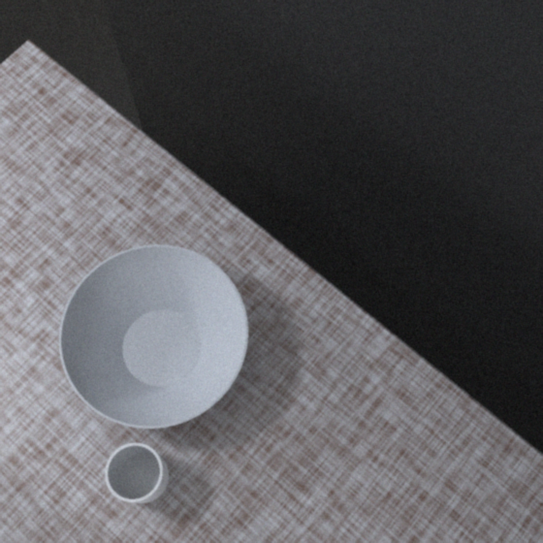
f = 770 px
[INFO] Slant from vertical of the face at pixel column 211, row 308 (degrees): 41
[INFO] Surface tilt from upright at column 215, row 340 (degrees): 43
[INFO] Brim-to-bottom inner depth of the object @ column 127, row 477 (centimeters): 4.1
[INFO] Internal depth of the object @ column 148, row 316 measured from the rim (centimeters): 4.6
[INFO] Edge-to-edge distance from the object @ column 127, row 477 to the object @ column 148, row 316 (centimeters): 1.1
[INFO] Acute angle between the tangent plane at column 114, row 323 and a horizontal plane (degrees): 46
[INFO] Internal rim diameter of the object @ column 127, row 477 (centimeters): 3.6
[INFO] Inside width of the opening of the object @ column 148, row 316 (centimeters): 13.5
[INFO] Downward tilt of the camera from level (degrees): 71
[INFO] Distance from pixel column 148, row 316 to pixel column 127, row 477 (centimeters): 12.5
